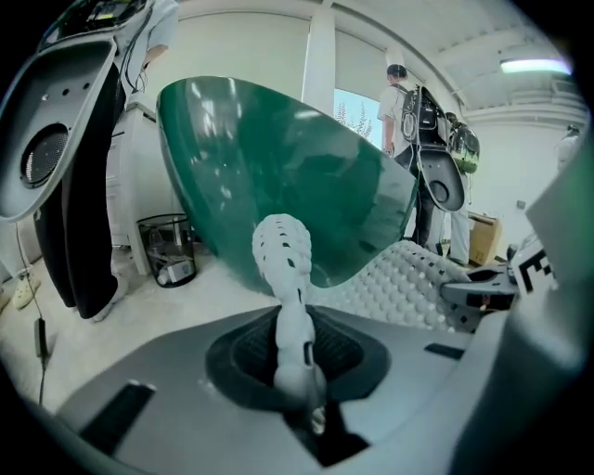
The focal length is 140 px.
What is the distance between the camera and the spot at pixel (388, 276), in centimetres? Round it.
25 centimeters

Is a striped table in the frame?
no

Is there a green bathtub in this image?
yes

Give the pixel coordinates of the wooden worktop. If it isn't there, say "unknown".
unknown

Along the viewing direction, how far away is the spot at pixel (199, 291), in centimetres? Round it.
46 centimeters

